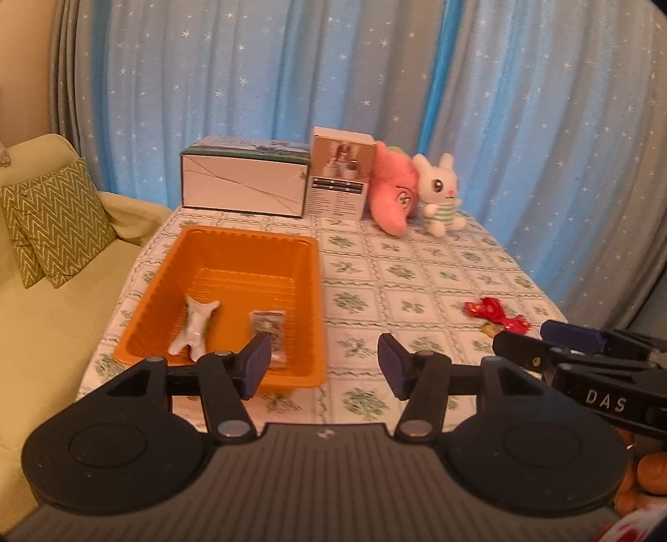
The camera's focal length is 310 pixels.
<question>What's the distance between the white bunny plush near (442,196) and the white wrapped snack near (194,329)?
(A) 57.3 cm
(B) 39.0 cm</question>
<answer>(A) 57.3 cm</answer>
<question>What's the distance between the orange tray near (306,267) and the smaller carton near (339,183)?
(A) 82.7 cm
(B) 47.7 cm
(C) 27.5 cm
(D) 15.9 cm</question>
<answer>(C) 27.5 cm</answer>
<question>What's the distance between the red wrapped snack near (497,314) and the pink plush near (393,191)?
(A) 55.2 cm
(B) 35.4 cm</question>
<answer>(B) 35.4 cm</answer>
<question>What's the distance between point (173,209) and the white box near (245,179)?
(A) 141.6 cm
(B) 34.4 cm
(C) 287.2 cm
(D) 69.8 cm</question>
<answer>(D) 69.8 cm</answer>
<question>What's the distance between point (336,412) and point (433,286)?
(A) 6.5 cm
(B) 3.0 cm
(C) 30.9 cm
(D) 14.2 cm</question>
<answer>(C) 30.9 cm</answer>
